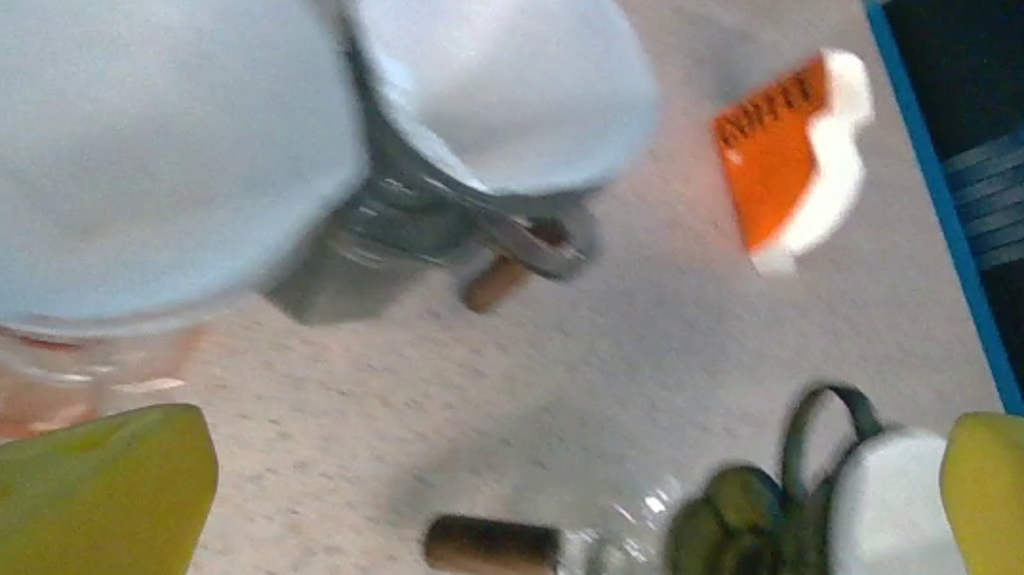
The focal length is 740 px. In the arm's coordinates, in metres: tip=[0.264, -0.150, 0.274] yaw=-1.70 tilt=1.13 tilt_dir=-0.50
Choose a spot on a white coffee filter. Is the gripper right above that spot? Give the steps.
White coffee filter: at (512, 75)
Where the gripper would land: (156, 553)
Offset right in the image: about 0.040 m
Offset up in the image: about 0.135 m
Image right, in the arm's axes = (cos(yaw), sin(yaw)) = (cos(-1.70), sin(-1.70)) = (-0.129, -0.992)
Image up, in the arm's axes = (-sin(yaw), cos(yaw)) = (0.992, -0.129)
Move = offset right * image right + offset up * image up = 0.040 * (-0.129, -0.992) + 0.135 * (0.992, -0.129) = (0.129, -0.057) m
Goal = tip + move = (0.264, -0.150) + (0.129, -0.057) = (0.393, -0.207) m
Length of the move = sqrt(0.129^2 + (-0.057)^2) = 0.141 m
Lined up (within 0.02 m)? 0.141 >= 0.02, so no
